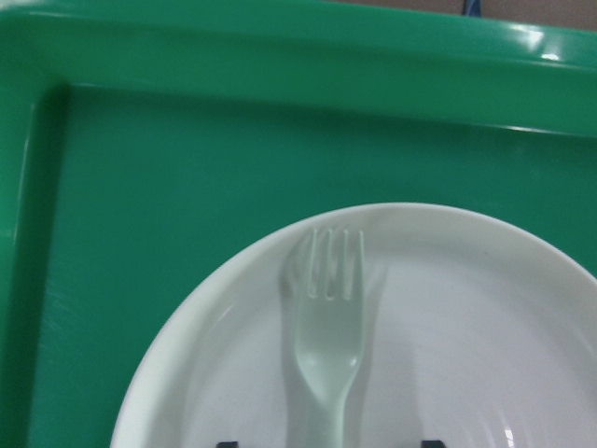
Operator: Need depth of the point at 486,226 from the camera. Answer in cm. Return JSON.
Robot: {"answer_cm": 14.3}
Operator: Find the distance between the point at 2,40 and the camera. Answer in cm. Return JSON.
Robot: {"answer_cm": 13.7}
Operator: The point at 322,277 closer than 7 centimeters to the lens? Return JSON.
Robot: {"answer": false}
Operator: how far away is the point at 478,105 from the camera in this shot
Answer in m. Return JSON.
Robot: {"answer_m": 0.155}
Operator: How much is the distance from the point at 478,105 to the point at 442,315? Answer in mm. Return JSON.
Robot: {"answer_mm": 76}
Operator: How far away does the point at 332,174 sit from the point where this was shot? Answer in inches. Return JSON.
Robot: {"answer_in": 6.4}
